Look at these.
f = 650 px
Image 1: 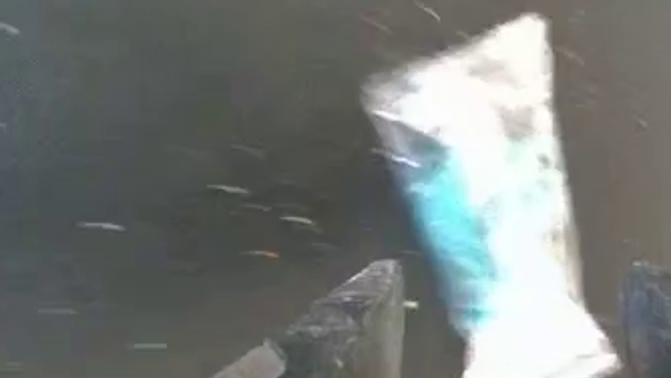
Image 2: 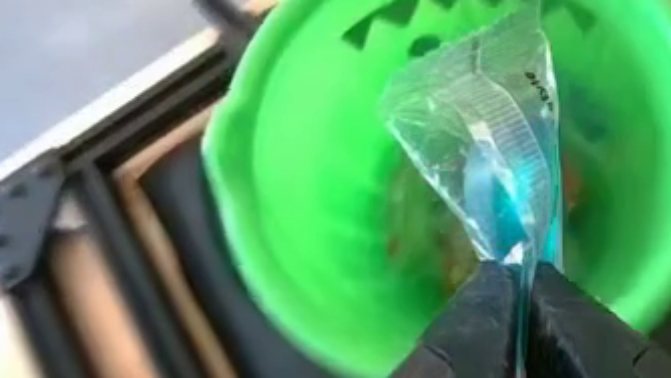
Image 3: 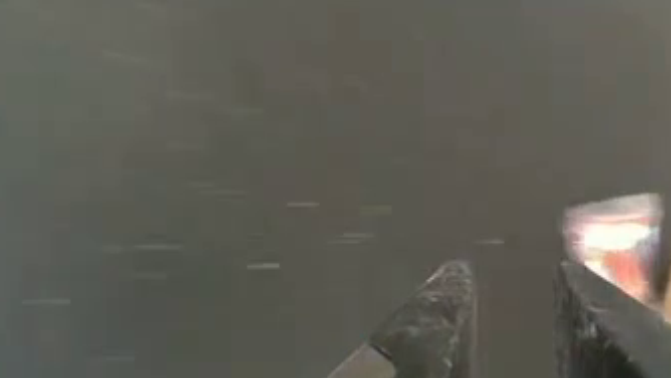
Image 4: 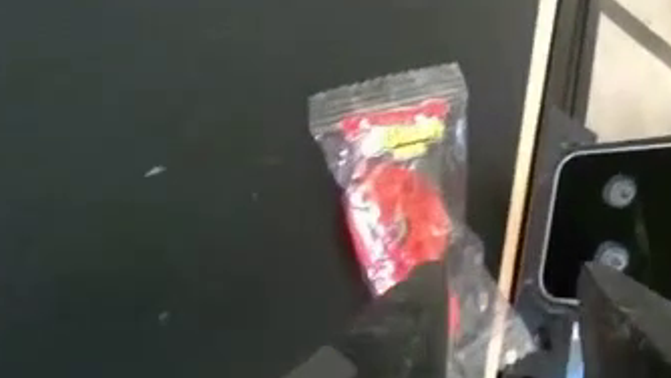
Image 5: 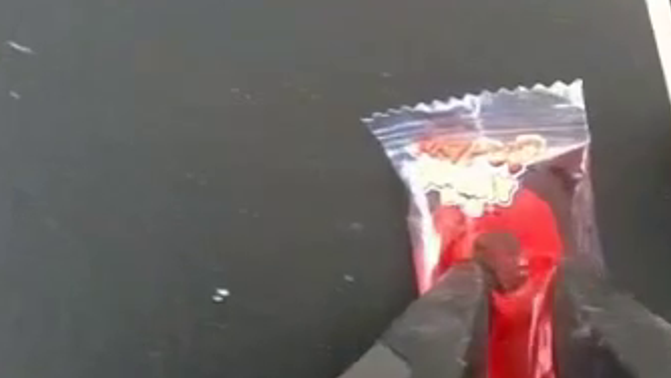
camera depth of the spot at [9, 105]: 10.1 centimetres
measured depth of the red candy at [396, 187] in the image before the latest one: 15.0 centimetres
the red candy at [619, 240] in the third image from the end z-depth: 25.4 centimetres
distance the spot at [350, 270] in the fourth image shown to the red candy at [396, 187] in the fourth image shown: 2.2 centimetres
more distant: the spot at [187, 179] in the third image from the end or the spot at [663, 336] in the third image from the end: the spot at [187, 179] in the third image from the end
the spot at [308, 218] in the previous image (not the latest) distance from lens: 14.7 centimetres
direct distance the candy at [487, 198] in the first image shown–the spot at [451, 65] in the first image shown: 2.7 centimetres
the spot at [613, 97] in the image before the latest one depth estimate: 164.1 centimetres
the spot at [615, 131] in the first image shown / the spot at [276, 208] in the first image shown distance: 7.6 centimetres
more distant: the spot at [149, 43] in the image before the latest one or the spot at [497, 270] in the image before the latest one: the spot at [497, 270] in the image before the latest one
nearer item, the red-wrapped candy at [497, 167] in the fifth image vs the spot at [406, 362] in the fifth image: the spot at [406, 362] in the fifth image
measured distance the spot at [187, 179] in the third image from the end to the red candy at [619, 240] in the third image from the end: 16.9 centimetres
